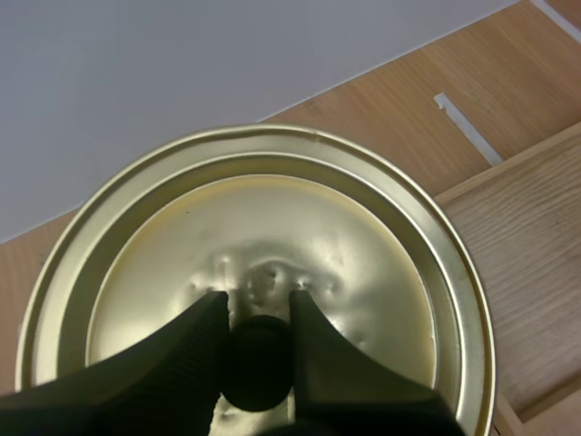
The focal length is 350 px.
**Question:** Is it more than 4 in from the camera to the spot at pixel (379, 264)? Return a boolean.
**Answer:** True

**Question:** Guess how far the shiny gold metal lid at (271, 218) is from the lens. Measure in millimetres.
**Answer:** About 142 mm

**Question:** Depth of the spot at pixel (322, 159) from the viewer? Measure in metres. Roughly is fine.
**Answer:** About 0.14 m

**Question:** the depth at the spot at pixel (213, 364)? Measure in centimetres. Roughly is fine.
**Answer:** About 10 cm

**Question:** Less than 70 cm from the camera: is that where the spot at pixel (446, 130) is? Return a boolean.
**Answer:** True

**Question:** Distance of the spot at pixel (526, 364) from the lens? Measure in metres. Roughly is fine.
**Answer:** About 0.24 m

